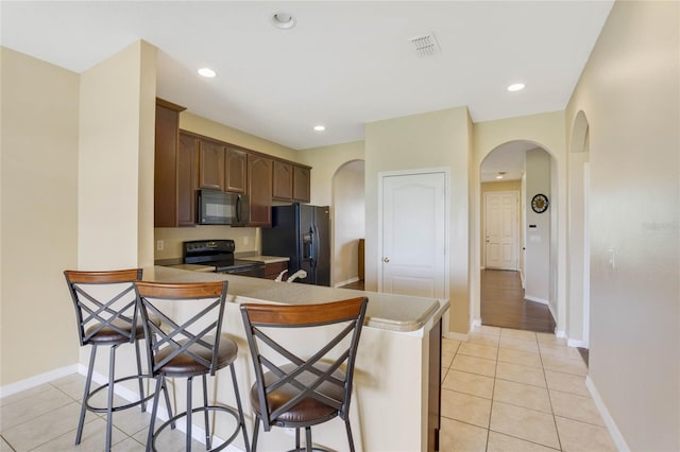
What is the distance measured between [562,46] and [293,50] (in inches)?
81.0

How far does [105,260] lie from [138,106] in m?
1.25

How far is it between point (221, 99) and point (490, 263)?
866 cm

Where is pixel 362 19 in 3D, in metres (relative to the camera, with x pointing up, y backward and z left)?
(1.38, -2.02, -0.15)

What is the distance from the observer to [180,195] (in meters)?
3.36

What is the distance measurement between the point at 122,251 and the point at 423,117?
11.1 ft

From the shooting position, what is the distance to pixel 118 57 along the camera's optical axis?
2387 mm

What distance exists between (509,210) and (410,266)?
6.53 m

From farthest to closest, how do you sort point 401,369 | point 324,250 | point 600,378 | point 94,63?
1. point 324,250
2. point 94,63
3. point 600,378
4. point 401,369

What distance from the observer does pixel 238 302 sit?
5.38 feet

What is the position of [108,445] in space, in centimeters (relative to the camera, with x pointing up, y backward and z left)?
(-124, -171, 131)

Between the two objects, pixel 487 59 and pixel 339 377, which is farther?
pixel 487 59

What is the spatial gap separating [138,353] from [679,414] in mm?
2826

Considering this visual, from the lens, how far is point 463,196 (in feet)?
11.5

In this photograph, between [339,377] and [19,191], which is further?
[19,191]

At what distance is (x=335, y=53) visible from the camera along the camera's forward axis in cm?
240

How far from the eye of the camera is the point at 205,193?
11.8ft

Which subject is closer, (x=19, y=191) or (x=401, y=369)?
(x=401, y=369)

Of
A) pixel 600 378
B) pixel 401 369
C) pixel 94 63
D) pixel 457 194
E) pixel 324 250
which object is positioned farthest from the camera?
pixel 324 250

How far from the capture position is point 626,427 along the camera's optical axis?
1.70 m

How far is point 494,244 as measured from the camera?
9062 mm

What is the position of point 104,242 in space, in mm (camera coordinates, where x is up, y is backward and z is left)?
(-134, -2451, 1914)

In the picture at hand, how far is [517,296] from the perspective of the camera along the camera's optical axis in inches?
222
